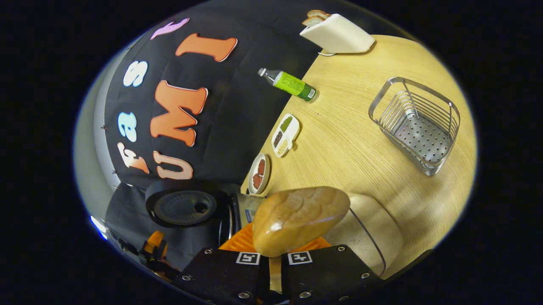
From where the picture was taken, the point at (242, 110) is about 60.9 centimeters away.
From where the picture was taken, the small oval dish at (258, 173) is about 63.8 centimeters away.
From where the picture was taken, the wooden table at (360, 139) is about 21.7 centimeters away.
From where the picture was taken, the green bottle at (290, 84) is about 33.6 centimeters away.
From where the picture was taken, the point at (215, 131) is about 64.7 centimeters away.
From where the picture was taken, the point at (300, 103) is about 47.5 centimeters away.
